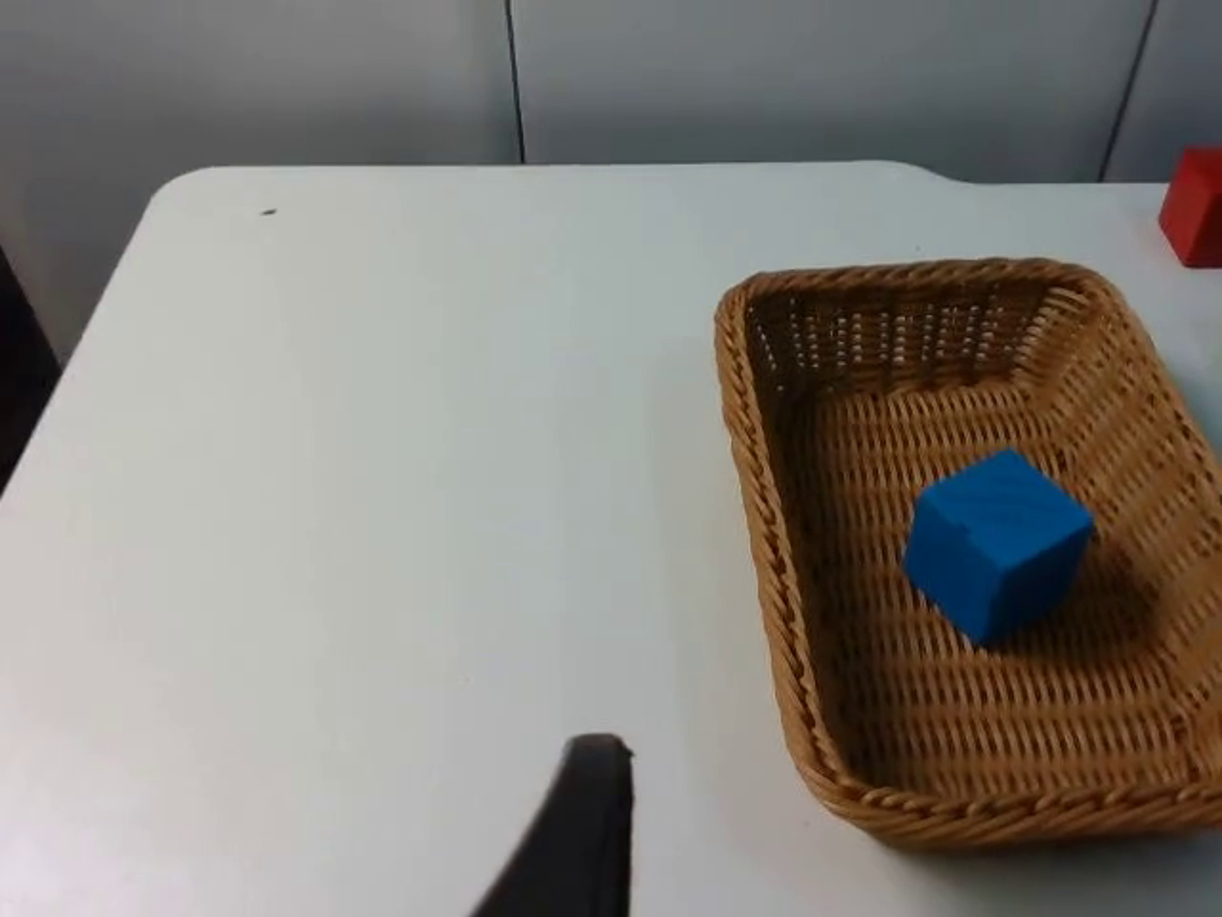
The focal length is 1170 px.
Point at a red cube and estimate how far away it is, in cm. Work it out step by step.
Position in the image: (1190, 218)
Edge pixels: (1190, 149), (1190, 266)
Apparent size = 266 − 149 = 117 px
True size ≈ 6.7 cm
Distance from the camera = focal length × true size / apparent size = 1170 × 6.7 / 117 = 67.0 cm
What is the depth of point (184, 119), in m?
0.838
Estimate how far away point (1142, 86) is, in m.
0.779
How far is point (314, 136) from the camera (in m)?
0.843
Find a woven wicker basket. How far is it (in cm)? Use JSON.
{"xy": [871, 381], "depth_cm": 60.8}
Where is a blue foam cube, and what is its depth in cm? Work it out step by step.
Position in the image: (999, 535)
Edge pixels: (937, 484), (1056, 603)
Apparent size = √((1056 − 937)² + (603 − 484)²) = 168 px
True size ≈ 7.4 cm
Distance from the camera = focal length × true size / apparent size = 1170 × 7.4 / 168 = 51.5 cm
